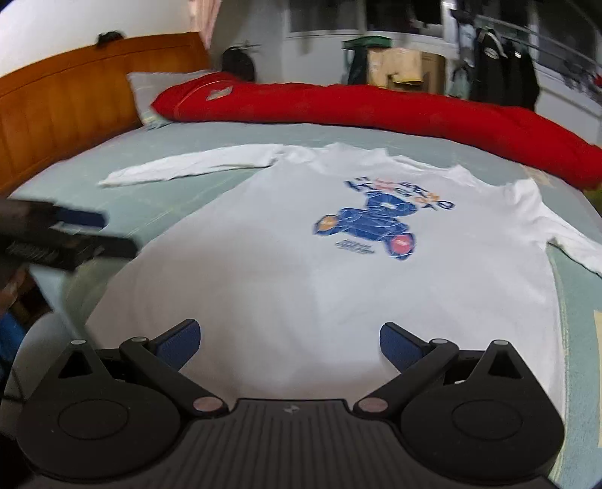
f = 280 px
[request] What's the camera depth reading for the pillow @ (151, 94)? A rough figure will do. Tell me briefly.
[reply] 1092 mm, roughly.
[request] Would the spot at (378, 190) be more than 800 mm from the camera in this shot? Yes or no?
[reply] No.
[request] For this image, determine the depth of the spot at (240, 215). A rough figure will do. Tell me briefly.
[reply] 307 mm from the camera.
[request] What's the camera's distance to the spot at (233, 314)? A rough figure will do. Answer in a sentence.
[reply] The spot at (233, 314) sits about 196 mm away.
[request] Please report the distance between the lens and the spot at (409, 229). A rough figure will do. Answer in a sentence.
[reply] I'd estimate 271 mm.
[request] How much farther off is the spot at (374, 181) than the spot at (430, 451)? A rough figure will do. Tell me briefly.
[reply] Roughly 325 mm.
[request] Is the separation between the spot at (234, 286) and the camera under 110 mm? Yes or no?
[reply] No.
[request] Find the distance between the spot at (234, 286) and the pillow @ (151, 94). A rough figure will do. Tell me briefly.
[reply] Approximately 1384 mm.
